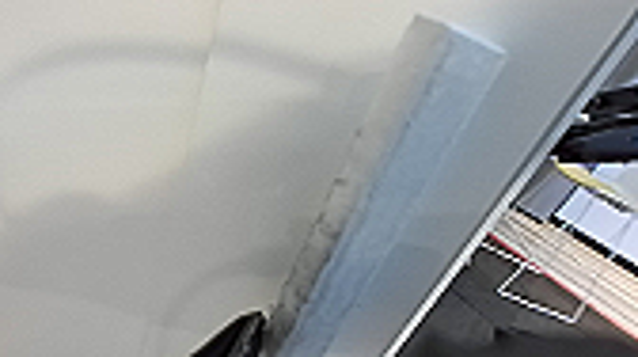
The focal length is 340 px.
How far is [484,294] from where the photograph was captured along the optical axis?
1919mm

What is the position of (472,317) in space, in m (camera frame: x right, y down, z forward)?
(0.793, 0.649, 1.699)

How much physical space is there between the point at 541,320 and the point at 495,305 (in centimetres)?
30.0

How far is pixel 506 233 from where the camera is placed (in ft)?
9.17

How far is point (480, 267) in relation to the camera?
2159 millimetres

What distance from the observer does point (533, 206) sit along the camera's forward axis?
3.13 meters

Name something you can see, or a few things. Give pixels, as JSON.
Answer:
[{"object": "silver door handle", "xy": [400, 180]}]

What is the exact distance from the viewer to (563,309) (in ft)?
6.87

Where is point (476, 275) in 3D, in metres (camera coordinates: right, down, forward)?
(0.979, 0.531, 2.053)

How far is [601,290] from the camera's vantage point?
2.41m

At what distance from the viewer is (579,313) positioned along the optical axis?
2.11 meters

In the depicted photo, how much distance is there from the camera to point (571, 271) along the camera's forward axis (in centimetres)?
255.5
